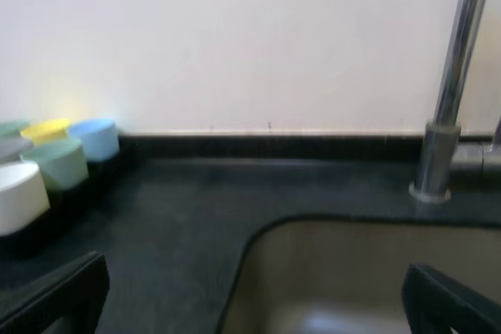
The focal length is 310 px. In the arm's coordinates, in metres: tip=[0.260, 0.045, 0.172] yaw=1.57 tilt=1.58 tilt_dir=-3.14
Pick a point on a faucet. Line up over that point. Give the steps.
Faucet: pixel (447, 156)
Where the gripper would land: below the image
Gap right in the image ≈ 0.209 m
Gap up in the image ≈ 0.255 m
Image right, in the arm's axes = (cos(yaw), sin(yaw)) = (cos(1.57), sin(1.57)) = (0.001, 1.000)
Image up, in the arm's axes = (-sin(yaw), cos(yaw)) = (-1.000, 0.001)
Move = gap right × image right + gap up × image up = 0.209 × (0.001, 1.000) + 0.255 × (-1.000, 0.001) = (-0.255, 0.209) m
Goal = tip + move = (0.260, 0.045) + (-0.255, 0.209) = (0.005, 0.254) m
Length of the move = √((-0.255)² + 0.209²) = 0.330 m
Lined up before the move (within 0.02 m)? 0.330 ≥ 0.02, so no
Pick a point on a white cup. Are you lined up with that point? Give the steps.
White cup: pixel (4, 193)
Where the gripper would land: below the image
Gap right in the image ≈ -0.288 m
Gap up in the image ≈ 0.197 m
Image right, in the arm's axes = (cos(yaw), sin(yaw)) = (cos(1.57), sin(1.57)) = (0.001, 1.000)
Image up, in the arm's axes = (-sin(yaw), cos(yaw)) = (-1.000, 0.001)
Move = gap right × image right + gap up × image up = -0.288 × (0.001, 1.000) + 0.197 × (-1.000, 0.001) = (-0.197, -0.288) m
Goal = tip + move = (0.260, 0.045) + (-0.197, -0.288) = (0.063, -0.243) m
Length of the move = √((-0.197)² + (-0.288)²) = 0.349 m
Lined up (within 0.02 m)? 0.349 ≥ 0.02, so no
